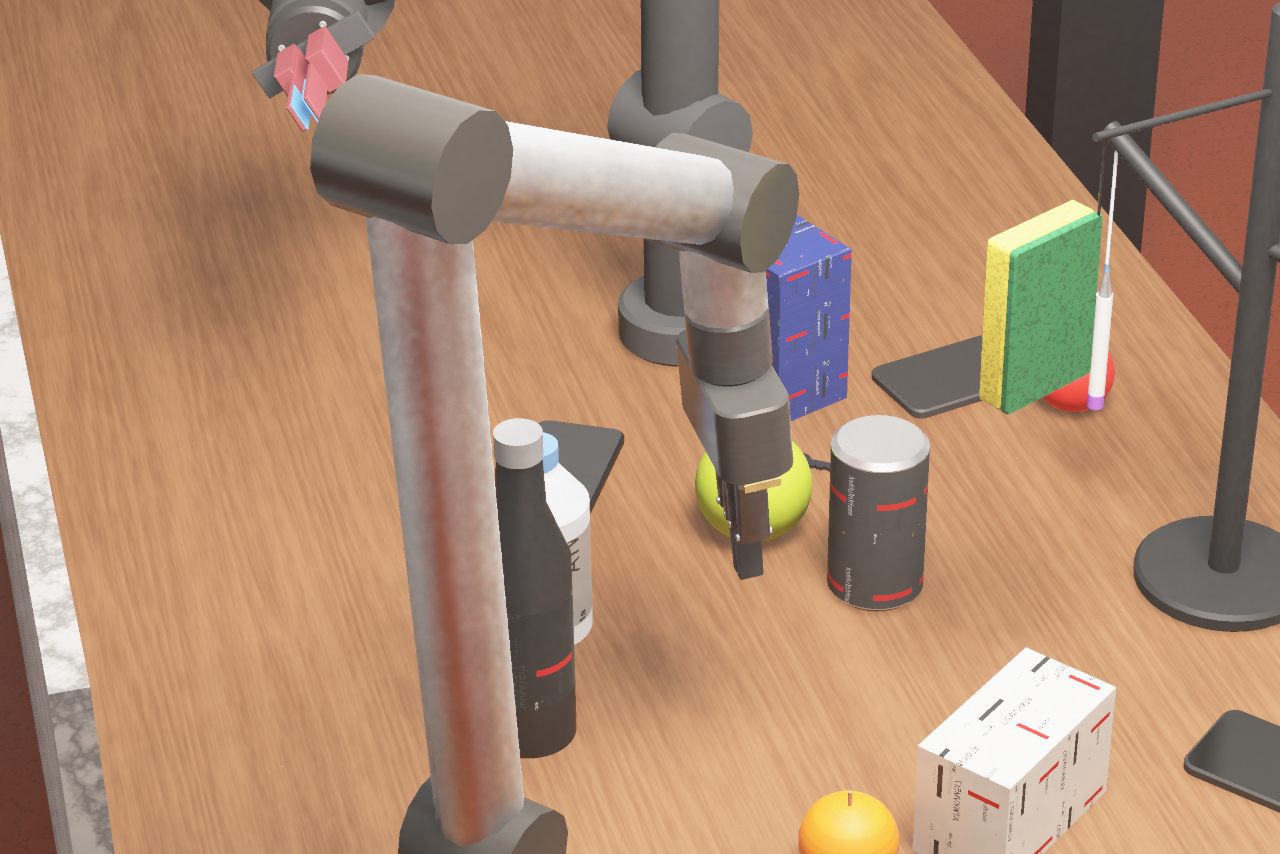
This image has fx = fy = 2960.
> Can you tell how far the box @ column 1014, row 761 is from the camera? Use a full sentence.
The box @ column 1014, row 761 lies at roughly 1.8 metres from the camera.
> Say how far the surface at column 1074, row 378 is from the can @ column 877, row 512. Use a full sentence.
Measured in 3D, the distance from the surface at column 1074, row 378 to the can @ column 877, row 512 is 0.2 metres.
> what depth is the can @ column 877, row 512 at
Use a full sentence.
The depth at the can @ column 877, row 512 is 2.0 metres.
> Guess how far the bottle @ column 535, row 593 is from the lens. Use a full sentence.
From where the picture was taken, the bottle @ column 535, row 593 is about 1.8 metres away.
> I want to know how far the box @ column 1014, row 761 is from the marker @ column 1100, row 343. Use a full sentence.
distance from the box @ column 1014, row 761 to the marker @ column 1100, row 343 is roughly 0.4 metres
